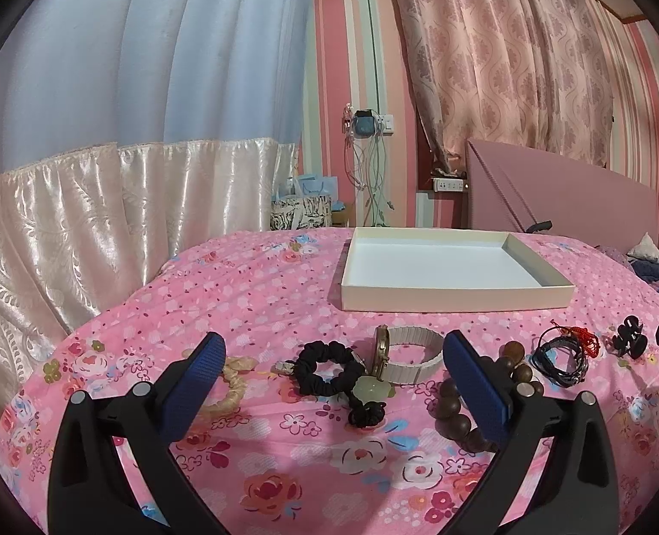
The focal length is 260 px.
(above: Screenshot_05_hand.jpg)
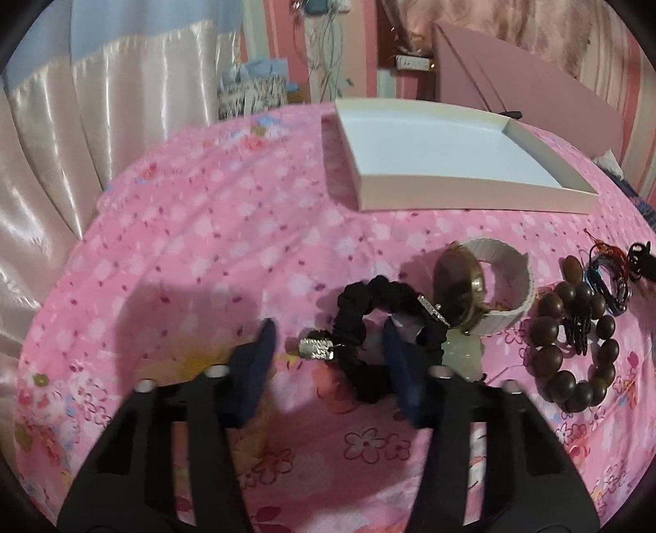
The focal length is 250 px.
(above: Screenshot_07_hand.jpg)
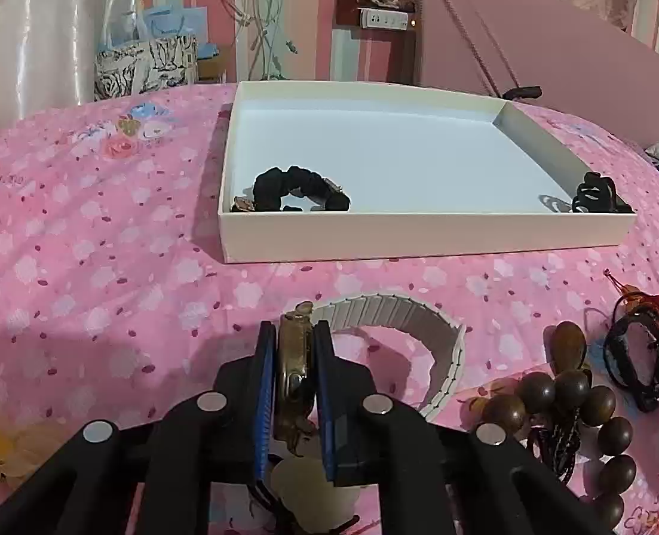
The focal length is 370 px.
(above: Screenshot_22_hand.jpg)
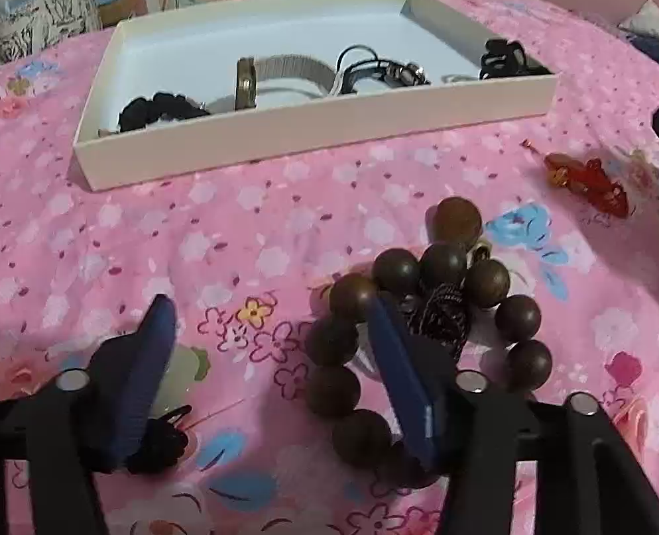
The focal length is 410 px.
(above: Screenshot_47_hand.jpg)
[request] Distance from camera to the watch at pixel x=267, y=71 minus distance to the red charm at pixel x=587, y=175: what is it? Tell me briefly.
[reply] Something like 3.5cm.
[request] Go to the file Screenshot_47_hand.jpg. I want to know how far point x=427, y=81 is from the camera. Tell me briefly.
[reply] Looks like 26.7cm.
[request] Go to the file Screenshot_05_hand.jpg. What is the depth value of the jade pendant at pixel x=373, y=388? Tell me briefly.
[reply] 19.1cm.
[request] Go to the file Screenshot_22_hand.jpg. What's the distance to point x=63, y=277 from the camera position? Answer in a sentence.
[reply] That's 17.2cm.
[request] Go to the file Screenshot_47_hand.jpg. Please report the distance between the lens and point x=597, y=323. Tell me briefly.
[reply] Around 15.6cm.
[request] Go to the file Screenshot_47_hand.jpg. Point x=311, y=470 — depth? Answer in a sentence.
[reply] Point x=311, y=470 sits about 12.3cm away.
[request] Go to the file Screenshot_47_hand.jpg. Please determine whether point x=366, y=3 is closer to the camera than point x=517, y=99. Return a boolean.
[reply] False
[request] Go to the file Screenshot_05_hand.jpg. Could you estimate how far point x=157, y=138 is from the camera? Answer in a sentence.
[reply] The depth is 33.9cm.
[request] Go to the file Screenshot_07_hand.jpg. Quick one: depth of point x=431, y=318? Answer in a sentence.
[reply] That's 10.4cm.
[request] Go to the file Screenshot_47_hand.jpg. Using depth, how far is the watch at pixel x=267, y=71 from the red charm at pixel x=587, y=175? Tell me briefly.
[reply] approx 21.8cm
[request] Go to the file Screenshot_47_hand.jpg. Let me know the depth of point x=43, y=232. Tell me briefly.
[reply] Looks like 18.2cm.
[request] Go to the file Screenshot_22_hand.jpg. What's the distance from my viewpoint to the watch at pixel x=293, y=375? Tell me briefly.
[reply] 10.0cm, roughly.
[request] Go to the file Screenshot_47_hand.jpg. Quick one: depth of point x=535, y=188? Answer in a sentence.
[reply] I'd say 21.3cm.
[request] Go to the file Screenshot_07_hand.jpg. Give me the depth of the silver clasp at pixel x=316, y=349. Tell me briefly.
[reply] About 10.5cm.
